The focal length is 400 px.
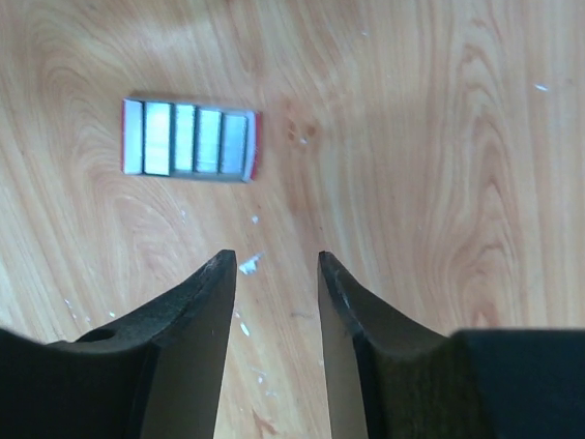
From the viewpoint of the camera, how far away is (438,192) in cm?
23.2

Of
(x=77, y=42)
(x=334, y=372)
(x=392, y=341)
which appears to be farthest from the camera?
(x=77, y=42)

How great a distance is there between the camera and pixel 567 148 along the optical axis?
23.0 cm

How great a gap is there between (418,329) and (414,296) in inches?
7.12

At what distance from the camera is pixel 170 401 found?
7.2cm

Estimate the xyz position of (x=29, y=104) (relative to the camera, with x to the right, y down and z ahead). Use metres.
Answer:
(-0.134, -0.059, 0.202)

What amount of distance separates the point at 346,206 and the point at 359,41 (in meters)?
0.088

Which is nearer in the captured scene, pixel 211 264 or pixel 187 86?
pixel 211 264

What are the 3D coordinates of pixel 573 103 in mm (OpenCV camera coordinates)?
(158, -66, 223)

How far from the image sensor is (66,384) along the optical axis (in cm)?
4.5

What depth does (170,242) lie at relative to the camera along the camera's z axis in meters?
0.229

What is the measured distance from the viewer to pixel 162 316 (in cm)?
8.7

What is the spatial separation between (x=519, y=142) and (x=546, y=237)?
0.064 metres

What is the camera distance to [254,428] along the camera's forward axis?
0.271 meters

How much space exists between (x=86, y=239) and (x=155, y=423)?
0.608ft

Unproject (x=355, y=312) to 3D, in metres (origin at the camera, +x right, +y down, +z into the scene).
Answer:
(0.014, 0.020, 0.090)

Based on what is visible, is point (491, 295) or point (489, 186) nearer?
point (489, 186)

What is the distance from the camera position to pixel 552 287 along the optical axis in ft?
0.842

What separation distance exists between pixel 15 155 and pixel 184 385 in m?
0.190

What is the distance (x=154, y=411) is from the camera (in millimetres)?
64

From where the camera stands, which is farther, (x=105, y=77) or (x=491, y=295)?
(x=491, y=295)

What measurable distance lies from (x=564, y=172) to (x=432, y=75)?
10.1cm

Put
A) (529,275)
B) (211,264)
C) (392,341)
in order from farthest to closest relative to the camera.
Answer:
1. (529,275)
2. (211,264)
3. (392,341)
